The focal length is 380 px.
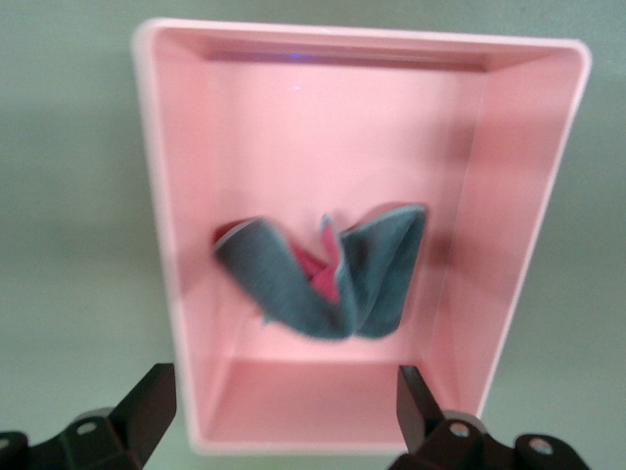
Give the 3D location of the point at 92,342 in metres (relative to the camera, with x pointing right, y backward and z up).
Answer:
(-0.238, -0.400, -0.113)

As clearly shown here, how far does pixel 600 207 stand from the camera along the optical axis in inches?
13.90

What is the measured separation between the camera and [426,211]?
13.89 inches

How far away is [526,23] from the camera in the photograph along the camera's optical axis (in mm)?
288

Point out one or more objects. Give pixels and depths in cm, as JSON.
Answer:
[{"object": "cloth", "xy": [376, 284], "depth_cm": 34.4}, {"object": "bin", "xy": [509, 246], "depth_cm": 27.3}]

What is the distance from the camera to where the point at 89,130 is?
31.1 cm

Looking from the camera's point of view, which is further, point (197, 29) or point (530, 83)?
point (530, 83)

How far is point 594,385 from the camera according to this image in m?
0.45

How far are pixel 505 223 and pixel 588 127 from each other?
0.437 feet

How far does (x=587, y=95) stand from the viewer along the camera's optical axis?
311 mm

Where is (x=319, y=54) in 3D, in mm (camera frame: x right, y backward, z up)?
(3, -276, 133)

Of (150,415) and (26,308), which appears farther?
(26,308)

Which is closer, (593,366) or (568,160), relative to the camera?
(568,160)

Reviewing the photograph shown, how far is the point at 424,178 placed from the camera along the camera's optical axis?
1.112 ft

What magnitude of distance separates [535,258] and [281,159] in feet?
0.88

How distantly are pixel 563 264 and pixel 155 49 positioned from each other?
15.81 inches

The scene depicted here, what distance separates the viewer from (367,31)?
201 millimetres

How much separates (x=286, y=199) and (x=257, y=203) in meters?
0.03
